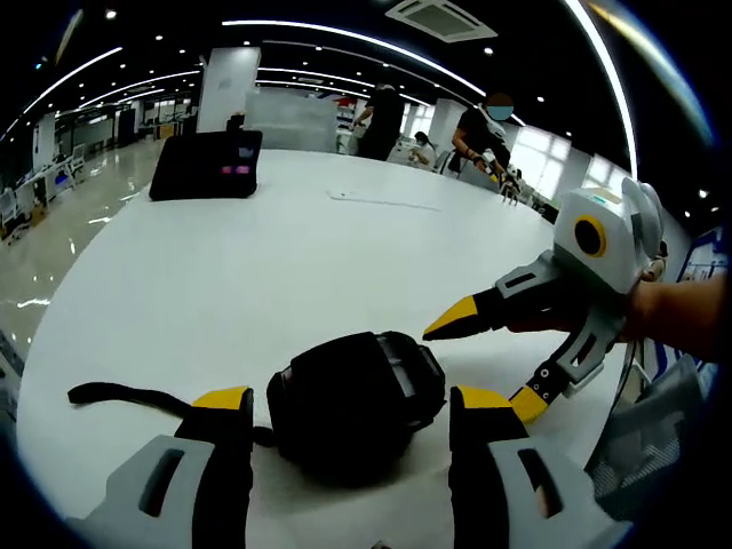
**Range to the point at (522, 144)? Roughly is fine.**
~446cm

**Is it the tape measure located at (355, 396) or the point at (446, 355) that's closer to the camera?**
the tape measure located at (355, 396)

**i need the depth for the point at (168, 216)
Roughly is fine.**
~31cm

**What distance is the point at (535, 256) from the camera at? Roughly is fine.**
~54cm

**quick check: the point at (447, 364) or the point at (364, 160) closer to cam?**
the point at (447, 364)

